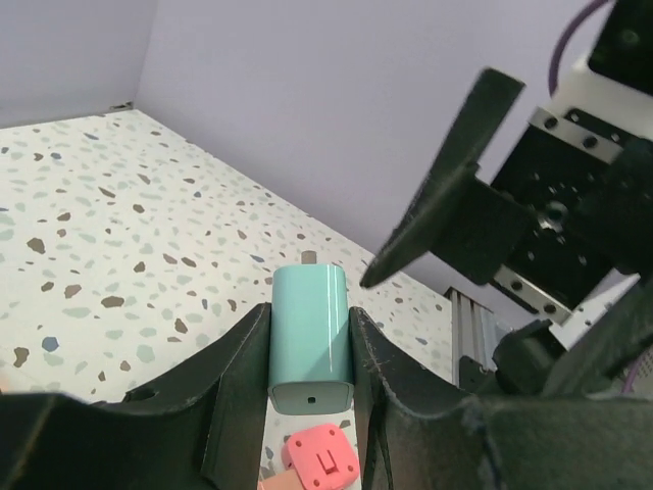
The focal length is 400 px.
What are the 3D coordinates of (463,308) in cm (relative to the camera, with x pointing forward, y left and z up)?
(74.1, -24.4, -11.3)

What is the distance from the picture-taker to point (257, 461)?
0.351 ft

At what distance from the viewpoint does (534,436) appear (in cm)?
3.2

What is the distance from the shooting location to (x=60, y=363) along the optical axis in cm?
33.0

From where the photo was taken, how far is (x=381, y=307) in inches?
24.57

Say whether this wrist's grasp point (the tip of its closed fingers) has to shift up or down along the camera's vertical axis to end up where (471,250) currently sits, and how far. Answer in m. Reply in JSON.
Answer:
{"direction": "up", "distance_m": 0.023}

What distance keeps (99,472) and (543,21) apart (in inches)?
28.57

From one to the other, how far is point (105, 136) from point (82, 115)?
0.094m

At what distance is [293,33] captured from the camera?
672mm

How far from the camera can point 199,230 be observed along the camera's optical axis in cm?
56.1

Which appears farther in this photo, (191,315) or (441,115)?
(441,115)

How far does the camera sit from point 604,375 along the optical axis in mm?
143

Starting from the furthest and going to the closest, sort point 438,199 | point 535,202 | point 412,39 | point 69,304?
1. point 412,39
2. point 69,304
3. point 535,202
4. point 438,199

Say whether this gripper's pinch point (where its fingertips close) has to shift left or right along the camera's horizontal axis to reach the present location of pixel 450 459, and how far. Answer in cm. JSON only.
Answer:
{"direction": "right", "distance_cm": 2.0}

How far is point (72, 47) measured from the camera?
23.67 inches

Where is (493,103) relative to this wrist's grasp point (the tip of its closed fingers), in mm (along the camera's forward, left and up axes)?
(41, -85, 93)

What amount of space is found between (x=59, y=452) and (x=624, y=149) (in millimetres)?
215

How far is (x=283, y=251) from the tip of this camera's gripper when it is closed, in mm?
477

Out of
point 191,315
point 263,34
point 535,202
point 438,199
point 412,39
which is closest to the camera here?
point 438,199

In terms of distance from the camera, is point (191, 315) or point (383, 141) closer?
point (191, 315)

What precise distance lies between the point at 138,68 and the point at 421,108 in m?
0.542

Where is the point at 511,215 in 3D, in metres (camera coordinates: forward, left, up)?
(0.206, -0.093, 0.017)

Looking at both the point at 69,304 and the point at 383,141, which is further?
the point at 383,141

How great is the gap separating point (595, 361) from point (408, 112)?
1.964ft

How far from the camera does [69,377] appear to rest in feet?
1.067

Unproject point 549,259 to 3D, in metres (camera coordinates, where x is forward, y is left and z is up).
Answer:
(0.210, -0.115, -0.006)

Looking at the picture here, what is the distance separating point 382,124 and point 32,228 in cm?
52.9
